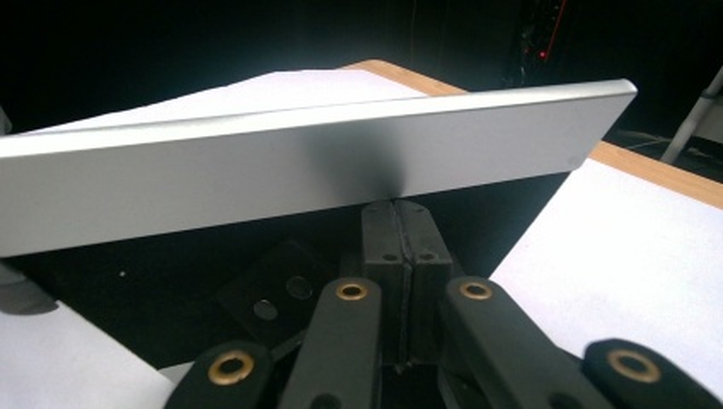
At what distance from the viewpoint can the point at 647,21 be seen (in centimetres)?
145.6

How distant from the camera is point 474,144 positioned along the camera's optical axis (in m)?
0.11

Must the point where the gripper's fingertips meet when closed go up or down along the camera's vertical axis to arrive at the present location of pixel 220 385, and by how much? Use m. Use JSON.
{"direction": "down", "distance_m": 0.019}

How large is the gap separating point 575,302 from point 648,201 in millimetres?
152

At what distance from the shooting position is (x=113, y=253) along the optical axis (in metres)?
0.10

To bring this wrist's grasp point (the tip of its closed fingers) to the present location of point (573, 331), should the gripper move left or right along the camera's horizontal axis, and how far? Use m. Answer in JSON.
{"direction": "right", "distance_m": 0.115}

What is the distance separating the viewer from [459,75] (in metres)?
1.73

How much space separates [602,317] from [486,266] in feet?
0.35

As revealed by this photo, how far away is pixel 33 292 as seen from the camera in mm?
95

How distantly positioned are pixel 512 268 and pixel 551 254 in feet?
0.12

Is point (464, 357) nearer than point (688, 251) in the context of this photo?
Yes

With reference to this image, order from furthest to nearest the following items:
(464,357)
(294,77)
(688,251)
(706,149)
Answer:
(706,149) → (294,77) → (688,251) → (464,357)

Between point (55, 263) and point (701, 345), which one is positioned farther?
point (701, 345)

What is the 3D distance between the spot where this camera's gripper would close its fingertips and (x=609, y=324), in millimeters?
187

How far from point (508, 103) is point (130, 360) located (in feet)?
0.71

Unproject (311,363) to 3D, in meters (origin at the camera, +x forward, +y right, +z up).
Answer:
(0.053, -0.007, -0.023)

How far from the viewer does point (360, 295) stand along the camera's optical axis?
0.07 m

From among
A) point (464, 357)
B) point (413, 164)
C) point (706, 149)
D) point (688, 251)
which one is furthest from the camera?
point (706, 149)

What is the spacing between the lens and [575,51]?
168.2 cm

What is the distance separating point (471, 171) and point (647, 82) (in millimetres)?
1865

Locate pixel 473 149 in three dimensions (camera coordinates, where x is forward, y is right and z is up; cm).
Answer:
(11.3, 3.4, 1.7)

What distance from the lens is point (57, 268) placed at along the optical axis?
0.325 ft

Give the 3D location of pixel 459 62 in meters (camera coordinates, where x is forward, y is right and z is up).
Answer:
(1.703, 0.454, 0.655)

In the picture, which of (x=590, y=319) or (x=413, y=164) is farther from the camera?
(x=590, y=319)

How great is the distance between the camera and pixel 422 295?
0.08m

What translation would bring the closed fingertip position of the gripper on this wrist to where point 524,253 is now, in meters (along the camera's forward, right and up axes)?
(0.150, 0.107, -0.028)

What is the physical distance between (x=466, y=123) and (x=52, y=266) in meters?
0.12
